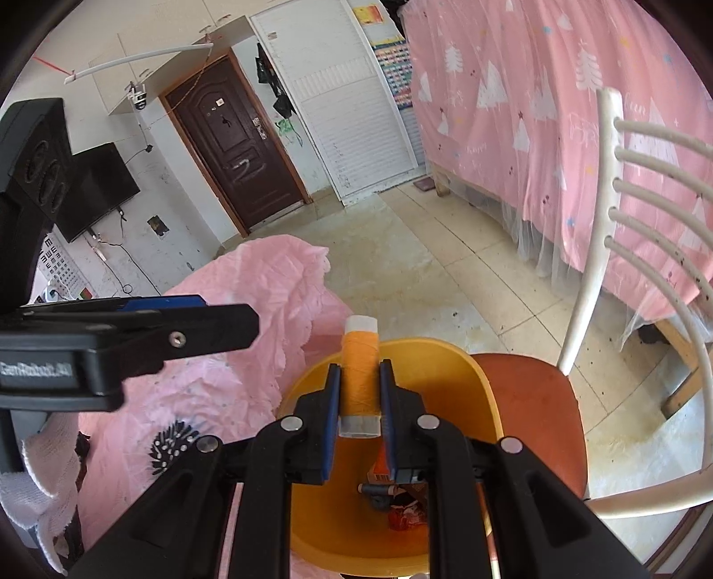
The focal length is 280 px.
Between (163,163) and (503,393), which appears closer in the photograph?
(503,393)

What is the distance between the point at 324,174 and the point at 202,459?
9.958 ft

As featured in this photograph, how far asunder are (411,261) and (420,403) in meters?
1.42

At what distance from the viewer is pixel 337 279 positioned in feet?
5.27

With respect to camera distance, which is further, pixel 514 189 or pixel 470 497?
pixel 514 189

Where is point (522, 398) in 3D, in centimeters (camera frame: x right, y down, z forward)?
(26.6, 15.2, 36.4)

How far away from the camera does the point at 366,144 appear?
2056 millimetres

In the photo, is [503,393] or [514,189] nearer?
[503,393]

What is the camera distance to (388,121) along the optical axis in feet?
6.40

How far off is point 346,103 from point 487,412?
236.0 centimetres

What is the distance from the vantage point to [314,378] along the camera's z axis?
0.965 ft

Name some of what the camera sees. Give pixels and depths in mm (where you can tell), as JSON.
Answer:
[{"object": "black flat screen", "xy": [93, 191]}, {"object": "white spindle-back chair", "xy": [530, 401], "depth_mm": 355}, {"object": "dark brown panelled door", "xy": [232, 147], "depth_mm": 2330}]

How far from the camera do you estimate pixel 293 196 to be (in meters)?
2.80

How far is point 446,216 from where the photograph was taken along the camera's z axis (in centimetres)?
165.2

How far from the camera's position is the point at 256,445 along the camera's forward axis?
6.5 cm

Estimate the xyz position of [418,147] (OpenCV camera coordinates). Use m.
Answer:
(0.551, -1.418, 2.140)

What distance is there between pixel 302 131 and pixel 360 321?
2.88m

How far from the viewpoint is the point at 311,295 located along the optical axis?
0.35 meters
